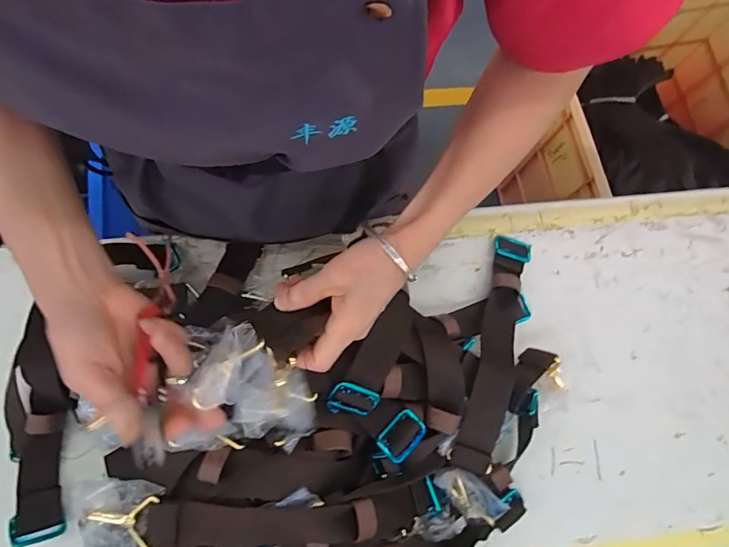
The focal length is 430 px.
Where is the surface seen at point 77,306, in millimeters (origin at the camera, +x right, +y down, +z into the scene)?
(-191, 22, 287)

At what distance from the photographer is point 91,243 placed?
0.316 meters

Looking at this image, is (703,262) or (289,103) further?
(703,262)

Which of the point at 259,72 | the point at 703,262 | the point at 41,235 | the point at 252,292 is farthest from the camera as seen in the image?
the point at 703,262

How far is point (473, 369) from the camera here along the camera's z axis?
1.371 ft

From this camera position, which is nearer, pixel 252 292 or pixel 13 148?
pixel 13 148

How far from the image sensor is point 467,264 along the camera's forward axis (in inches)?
20.44

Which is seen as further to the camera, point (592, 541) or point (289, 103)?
point (592, 541)

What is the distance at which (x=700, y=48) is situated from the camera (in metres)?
1.239

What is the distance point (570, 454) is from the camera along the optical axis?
488mm

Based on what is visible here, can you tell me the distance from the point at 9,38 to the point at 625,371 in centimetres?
60.4

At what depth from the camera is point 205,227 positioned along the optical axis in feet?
1.424

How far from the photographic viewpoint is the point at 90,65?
0.196 m

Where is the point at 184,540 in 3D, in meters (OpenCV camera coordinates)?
(-0.147, 0.218, 0.353)

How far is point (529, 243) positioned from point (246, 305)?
0.340 metres

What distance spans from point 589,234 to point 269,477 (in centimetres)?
45.3

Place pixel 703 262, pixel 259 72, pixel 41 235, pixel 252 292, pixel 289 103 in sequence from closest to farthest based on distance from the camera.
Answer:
pixel 259 72 → pixel 289 103 → pixel 41 235 → pixel 252 292 → pixel 703 262

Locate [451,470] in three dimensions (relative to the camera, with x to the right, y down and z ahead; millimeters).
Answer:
(87, 198, 432)

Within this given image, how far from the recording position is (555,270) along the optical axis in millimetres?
523

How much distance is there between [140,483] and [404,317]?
0.270 m

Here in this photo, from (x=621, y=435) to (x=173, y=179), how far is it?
1.778 feet

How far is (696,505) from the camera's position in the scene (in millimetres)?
487

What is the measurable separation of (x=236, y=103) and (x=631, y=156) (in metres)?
1.172
